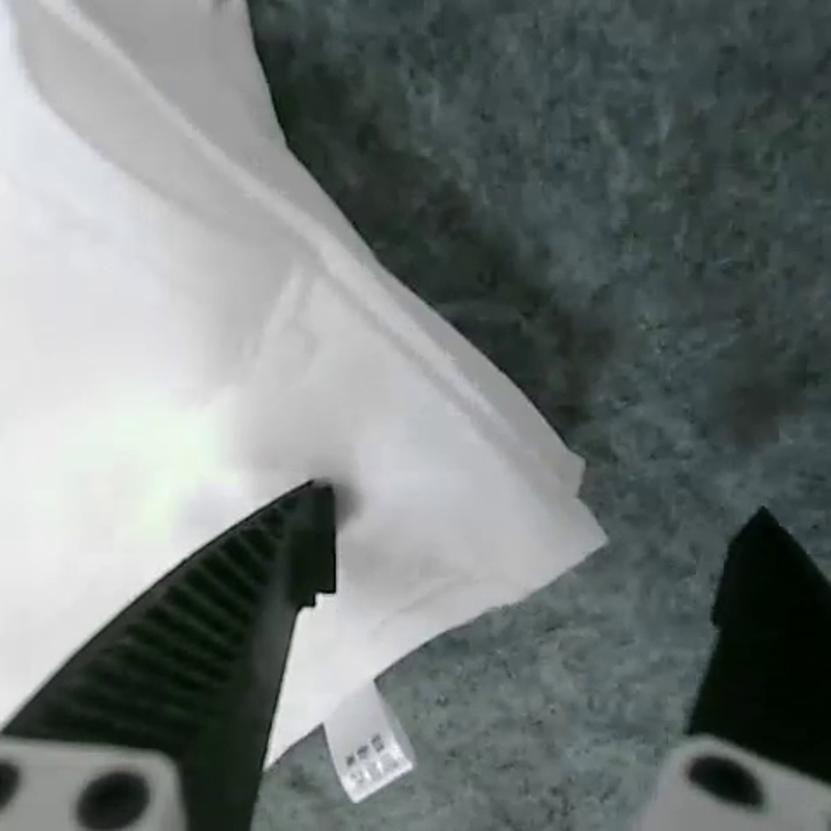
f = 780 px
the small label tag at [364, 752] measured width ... 1.4 centimetres
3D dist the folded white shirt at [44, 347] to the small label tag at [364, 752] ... 9.2 centimetres
